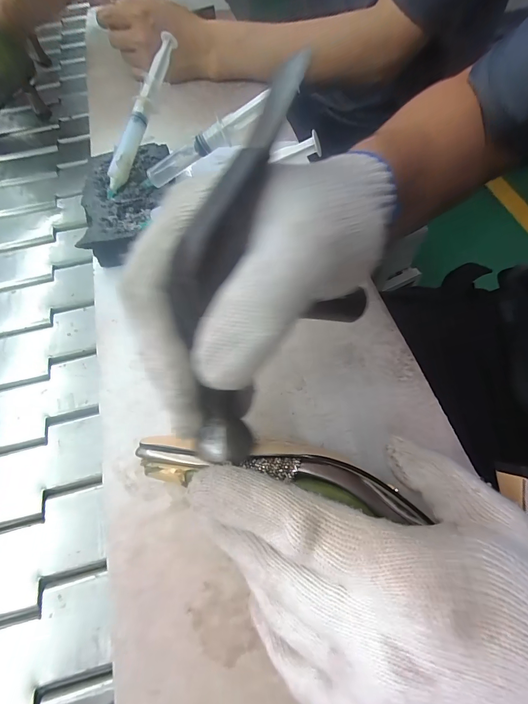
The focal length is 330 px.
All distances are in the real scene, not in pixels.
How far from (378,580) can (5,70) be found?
28.21 inches

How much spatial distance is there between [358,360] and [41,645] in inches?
12.14

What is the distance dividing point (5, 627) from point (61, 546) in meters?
0.058

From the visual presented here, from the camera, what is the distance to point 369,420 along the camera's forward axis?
0.801 feet

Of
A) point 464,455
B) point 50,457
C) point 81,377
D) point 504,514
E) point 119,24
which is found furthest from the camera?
point 119,24

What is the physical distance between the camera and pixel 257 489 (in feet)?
0.436

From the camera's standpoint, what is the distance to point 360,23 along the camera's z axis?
418 mm

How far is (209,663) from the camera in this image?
18.4 cm

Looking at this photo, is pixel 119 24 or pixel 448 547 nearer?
pixel 448 547

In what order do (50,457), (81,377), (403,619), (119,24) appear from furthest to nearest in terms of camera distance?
(119,24)
(81,377)
(50,457)
(403,619)

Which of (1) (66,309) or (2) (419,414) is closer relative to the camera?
(2) (419,414)

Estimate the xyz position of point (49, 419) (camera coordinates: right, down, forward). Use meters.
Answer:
(-0.199, 0.063, 0.303)

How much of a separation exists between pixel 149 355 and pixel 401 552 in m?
0.115

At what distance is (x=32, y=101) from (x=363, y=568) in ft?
2.431

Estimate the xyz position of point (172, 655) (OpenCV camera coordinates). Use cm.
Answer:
(-5.2, 17.2, 18.5)

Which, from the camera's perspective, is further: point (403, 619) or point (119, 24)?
point (119, 24)

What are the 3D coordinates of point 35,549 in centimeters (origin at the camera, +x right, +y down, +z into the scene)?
(-18.0, 15.5, 25.7)

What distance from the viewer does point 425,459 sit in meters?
0.167

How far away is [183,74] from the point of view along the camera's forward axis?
45.6 cm

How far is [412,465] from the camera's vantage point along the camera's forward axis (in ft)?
0.547

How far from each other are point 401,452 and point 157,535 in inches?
6.35

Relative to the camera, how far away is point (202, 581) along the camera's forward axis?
0.201 m

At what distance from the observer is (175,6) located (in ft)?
1.391
